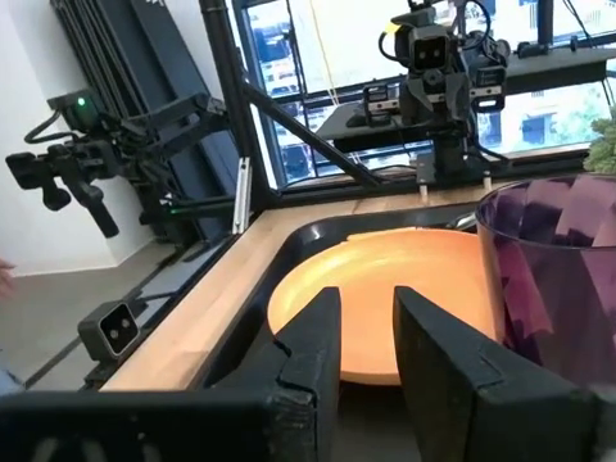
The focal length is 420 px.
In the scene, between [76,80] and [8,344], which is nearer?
[8,344]

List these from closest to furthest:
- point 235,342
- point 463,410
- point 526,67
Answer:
point 463,410 < point 235,342 < point 526,67

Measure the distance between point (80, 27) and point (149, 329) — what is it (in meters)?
2.834

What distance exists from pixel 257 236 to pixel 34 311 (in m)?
2.751

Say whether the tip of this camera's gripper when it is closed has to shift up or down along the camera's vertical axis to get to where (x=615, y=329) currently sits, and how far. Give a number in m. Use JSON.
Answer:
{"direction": "down", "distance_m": 0.020}

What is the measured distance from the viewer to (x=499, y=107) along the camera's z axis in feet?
1.782

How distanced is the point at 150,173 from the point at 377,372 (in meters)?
0.707

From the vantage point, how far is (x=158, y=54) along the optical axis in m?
2.864

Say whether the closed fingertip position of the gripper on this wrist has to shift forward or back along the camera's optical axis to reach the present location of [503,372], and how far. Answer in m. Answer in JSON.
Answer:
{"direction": "back", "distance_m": 0.047}

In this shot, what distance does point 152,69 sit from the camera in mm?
2837

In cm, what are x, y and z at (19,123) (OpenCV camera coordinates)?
(-188.7, -70.3, 282.2)

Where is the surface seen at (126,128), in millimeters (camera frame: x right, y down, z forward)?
(-332, -187, 782)

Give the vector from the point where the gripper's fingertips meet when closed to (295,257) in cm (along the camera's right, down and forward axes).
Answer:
(-3.3, 1.7, 46.8)

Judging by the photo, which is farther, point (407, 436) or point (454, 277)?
point (454, 277)

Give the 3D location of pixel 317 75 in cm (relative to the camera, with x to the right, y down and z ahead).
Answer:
(8.4, -129.5, 346.0)

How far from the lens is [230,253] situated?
2.151ft

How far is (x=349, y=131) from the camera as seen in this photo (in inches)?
43.31

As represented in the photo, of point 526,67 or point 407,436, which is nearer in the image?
point 407,436

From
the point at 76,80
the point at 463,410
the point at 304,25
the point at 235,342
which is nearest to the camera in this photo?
the point at 463,410

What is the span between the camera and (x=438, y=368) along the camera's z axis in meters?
0.072

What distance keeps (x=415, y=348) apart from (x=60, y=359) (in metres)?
2.518

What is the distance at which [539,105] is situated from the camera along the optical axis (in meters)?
2.383

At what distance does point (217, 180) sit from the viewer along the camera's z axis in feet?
8.405

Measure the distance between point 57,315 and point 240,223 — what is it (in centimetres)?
248.1

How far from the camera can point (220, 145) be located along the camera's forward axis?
8.047 ft

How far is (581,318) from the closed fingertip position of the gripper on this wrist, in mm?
107
